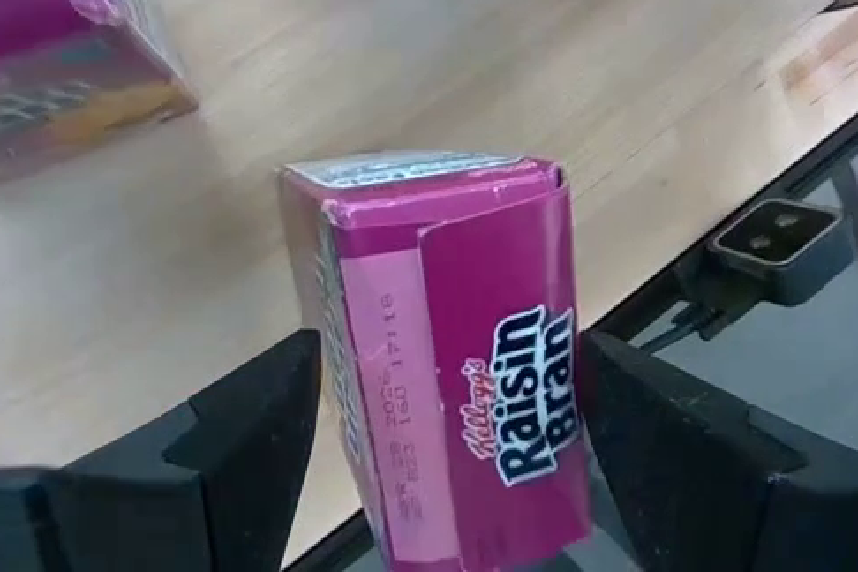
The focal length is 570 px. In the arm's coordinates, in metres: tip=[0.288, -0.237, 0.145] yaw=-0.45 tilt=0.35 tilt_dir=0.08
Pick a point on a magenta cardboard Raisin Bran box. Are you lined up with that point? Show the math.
Magenta cardboard Raisin Bran box: at (429, 239)
Spot straight below the gripper: (457, 359)
Error right in the image ≈ -0.011 m
Error up in the image ≈ 0.025 m
Image right, in the arm's axes = (cos(yaw), sin(yaw)) = (cos(-0.45), sin(-0.45)) = (0.900, -0.435)
Image up, in the arm's axes = (-sin(yaw), cos(yaw)) = (0.435, 0.900)
Move = error right · image right + error up · image up = -0.011 · (0.900, -0.435) + 0.025 · (0.435, 0.900) = (0.001, 0.027) m
New position = tip + move = (0.288, -0.237) + (0.001, 0.027) = (0.289, -0.210) m
Length of the move = √(0.001² + 0.027²) = 0.027 m
Lined up (within 0.02 m)? 0.027 ≥ 0.02, so no
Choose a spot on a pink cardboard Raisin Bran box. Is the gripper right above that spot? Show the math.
Pink cardboard Raisin Bran box: at (6, 60)
Spot straight below the gripper: (457, 359)
Error right in the image ≈ -0.068 m
Error up in the image ≈ 0.051 m
Image right, in the arm's axes = (cos(yaw), sin(yaw)) = (cos(-0.45), sin(-0.45)) = (0.900, -0.435)
Image up, in the arm's axes = (-sin(yaw), cos(yaw)) = (0.435, 0.900)
Move = error right · image right + error up · image up = -0.068 · (0.900, -0.435) + 0.051 · (0.435, 0.900) = (-0.039, 0.075) m
New position = tip + move = (0.288, -0.237) + (-0.039, 0.075) = (0.249, -0.162) m
Length of the move = √((-0.039)² + 0.075²) = 0.085 m
Lined up (within 0.02 m)? 0.085 ≥ 0.02, so no
